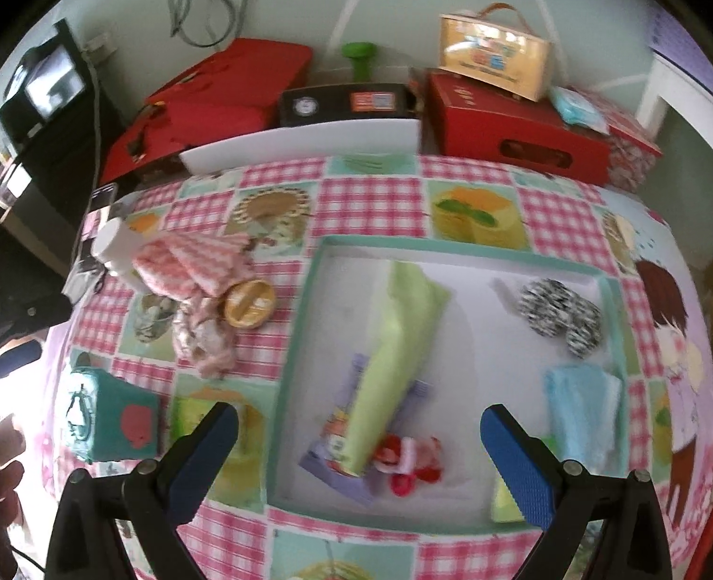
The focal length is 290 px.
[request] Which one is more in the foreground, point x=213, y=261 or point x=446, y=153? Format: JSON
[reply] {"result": "point x=213, y=261"}
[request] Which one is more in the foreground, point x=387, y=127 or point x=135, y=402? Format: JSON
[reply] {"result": "point x=135, y=402"}
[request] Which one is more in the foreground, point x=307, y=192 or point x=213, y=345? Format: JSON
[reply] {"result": "point x=213, y=345"}
